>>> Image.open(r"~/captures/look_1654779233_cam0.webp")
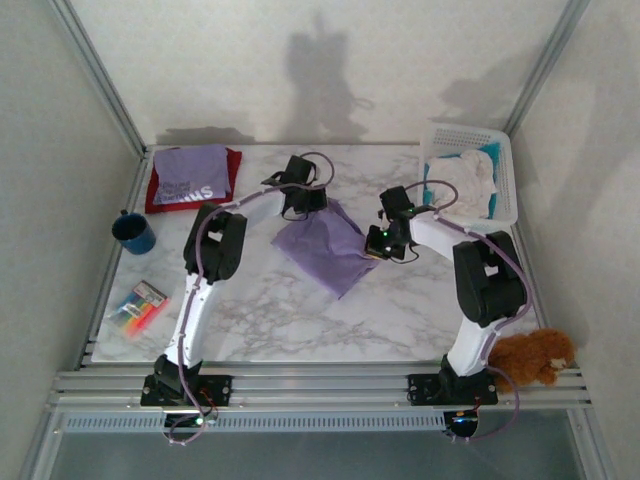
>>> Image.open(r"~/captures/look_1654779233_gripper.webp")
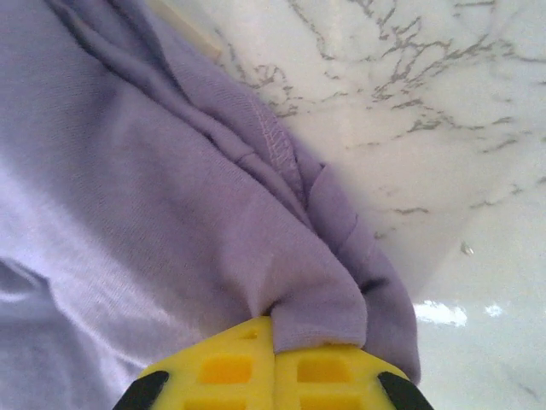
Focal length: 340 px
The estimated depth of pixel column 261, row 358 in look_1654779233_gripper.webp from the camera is 0.069 meters.
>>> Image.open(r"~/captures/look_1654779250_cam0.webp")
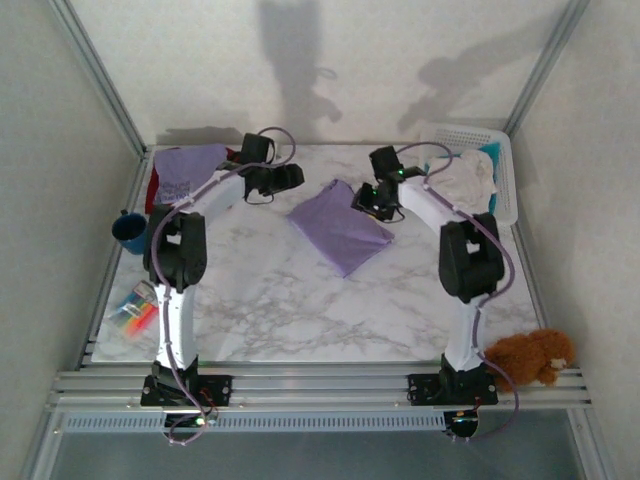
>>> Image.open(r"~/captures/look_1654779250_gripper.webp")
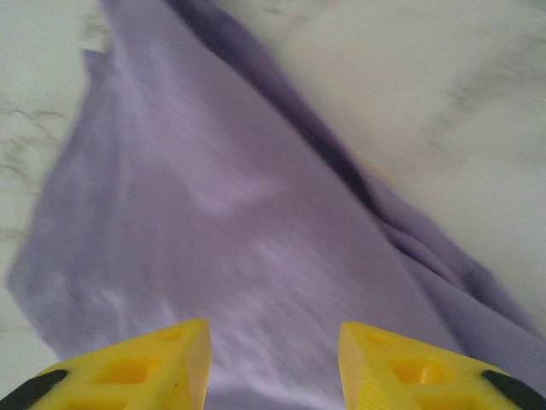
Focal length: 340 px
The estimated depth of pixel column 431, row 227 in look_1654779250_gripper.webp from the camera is 0.137 meters.
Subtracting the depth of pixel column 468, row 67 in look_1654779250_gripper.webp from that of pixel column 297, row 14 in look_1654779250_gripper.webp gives 0.020 meters.
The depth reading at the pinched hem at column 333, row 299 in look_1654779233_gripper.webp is 0.084 meters.
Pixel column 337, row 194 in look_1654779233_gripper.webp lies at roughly 0.097 meters from the camera.
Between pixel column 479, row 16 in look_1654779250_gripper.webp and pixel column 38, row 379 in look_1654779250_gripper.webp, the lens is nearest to pixel column 38, row 379 in look_1654779250_gripper.webp.
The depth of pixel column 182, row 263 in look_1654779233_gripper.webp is 0.102 meters.
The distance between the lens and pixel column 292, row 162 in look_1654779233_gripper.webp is 0.098 meters.
